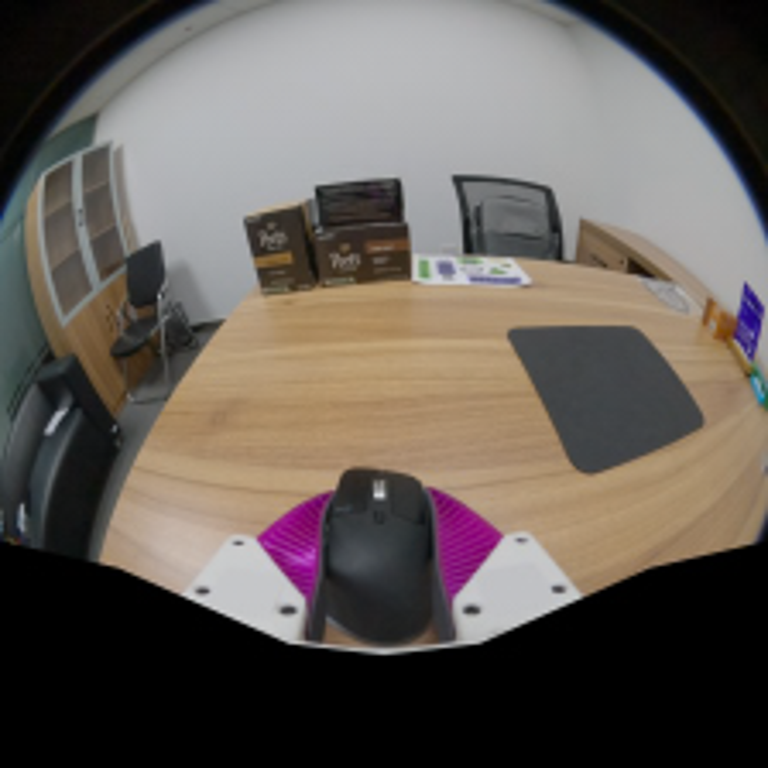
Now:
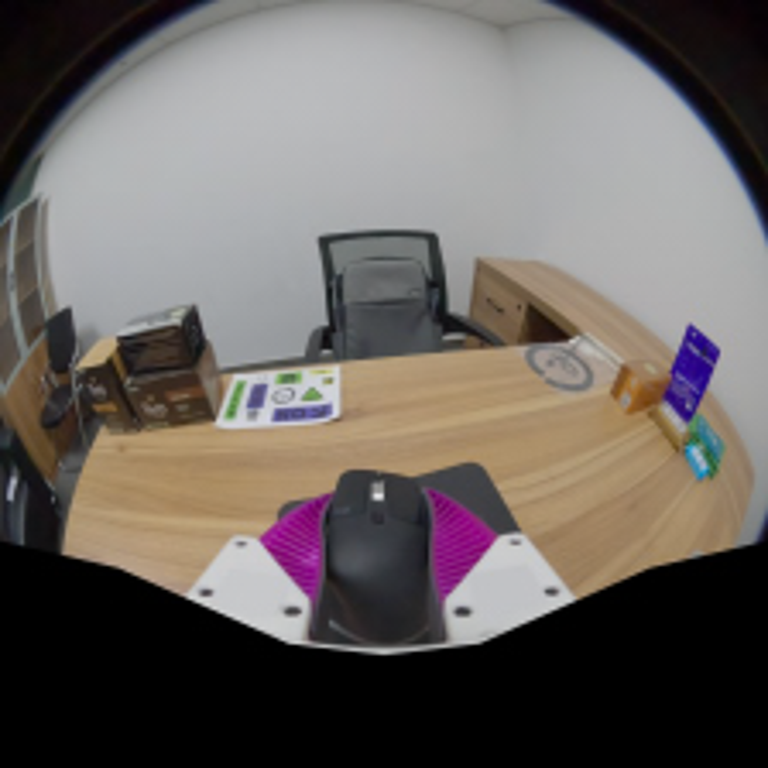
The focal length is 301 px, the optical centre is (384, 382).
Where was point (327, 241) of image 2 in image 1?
[460, 180]
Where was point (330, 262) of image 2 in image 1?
[464, 198]
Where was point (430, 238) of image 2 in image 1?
[547, 192]
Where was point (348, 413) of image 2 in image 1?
[534, 283]
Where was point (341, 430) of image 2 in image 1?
[534, 293]
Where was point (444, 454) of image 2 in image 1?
[614, 319]
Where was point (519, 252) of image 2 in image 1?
[611, 222]
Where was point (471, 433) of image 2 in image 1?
[626, 312]
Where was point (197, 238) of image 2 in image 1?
[309, 179]
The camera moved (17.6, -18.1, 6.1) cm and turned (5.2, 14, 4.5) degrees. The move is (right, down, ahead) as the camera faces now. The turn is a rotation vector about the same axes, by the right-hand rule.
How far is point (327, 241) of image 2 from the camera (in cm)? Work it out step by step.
In image 1: (460, 180)
Lens distortion: too large to triangulate
Depth ≈ 88.3 cm
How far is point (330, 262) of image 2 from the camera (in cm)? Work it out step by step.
In image 1: (464, 198)
Lens distortion: too large to triangulate
Depth ≈ 89.2 cm
